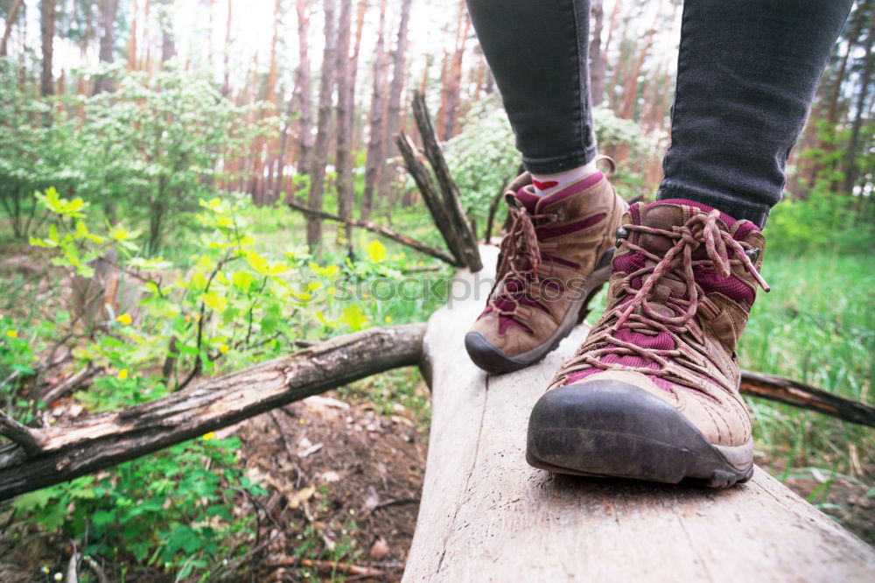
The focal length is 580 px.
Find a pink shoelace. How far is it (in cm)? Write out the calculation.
Position in the image: (678, 306)
Edge pixels: (552, 387), (724, 231)
Apparent size = sqrt((724 - 552)^2 + (387 - 231)^2) = 232 px
Actual size ≈ 14.1 cm
Distance = focal length * actual size / apparent size = 580 * 14.1 / 232 = 35.2 cm
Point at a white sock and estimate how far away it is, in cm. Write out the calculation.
Position in the image: (561, 179)
Edge pixels: (535, 187), (596, 167)
Apparent size = sqrt((596 - 535)^2 + (187 - 167)^2) = 64 px
Actual size ≈ 5.6 cm
Distance = focal length * actual size / apparent size = 580 * 5.6 / 64 = 50.8 cm
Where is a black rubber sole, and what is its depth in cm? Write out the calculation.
Position in the image: (627, 439)
Edge pixels: (529, 417), (752, 465)
Apparent size = sqrt((752 - 529)^2 + (465 - 417)^2) = 228 px
Actual size ≈ 11.0 cm
Distance = focal length * actual size / apparent size = 580 * 11.0 / 228 = 28.0 cm
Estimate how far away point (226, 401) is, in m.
0.55
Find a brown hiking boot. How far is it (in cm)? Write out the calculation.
Position in the image: (660, 357)
Edge pixels: (615, 475), (715, 210)
Apparent size = sqrt((715 - 615)^2 + (475 - 210)^2) = 283 px
Actual size ≈ 16.2 cm
Distance = focal length * actual size / apparent size = 580 * 16.2 / 283 = 33.2 cm
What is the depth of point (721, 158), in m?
0.36
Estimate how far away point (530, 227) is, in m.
0.49
